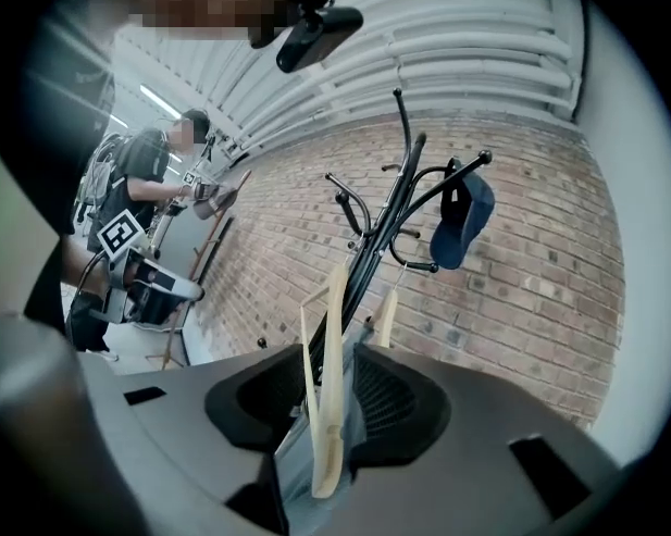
Figure out whether the point at (420, 329) or the rack seen at (392, 223) is nearer the camera. Answer in JSON.
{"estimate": "rack seen at (392, 223)"}
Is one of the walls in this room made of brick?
Yes, there is a brick wall in the background.
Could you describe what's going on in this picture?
A gripper is reaching toward a black coat stand with pale hangers and a dark cap on it, in front of a brick wall. To the left, a person in dark clothes and a cap stands handling a hat near a wooden stand. White pipes or beams run along the ceiling.
How far are the point at (282, 284) and the rack seen at (392, 223) from each other in cm? Round it. Answer in JSON.
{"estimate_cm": 68}
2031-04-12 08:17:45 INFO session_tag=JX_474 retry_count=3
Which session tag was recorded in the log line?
The session tag recorded was JX_474.
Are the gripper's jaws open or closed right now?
They're open.
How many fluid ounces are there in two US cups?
16 fluid ounces
Camera distance of the point at (458, 327) in cm? Round it. Answer in JSON.
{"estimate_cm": 42}
Give me the range from the camera to the point at (295, 175). In cm, please. Round it. Answer in JSON.
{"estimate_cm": 117}
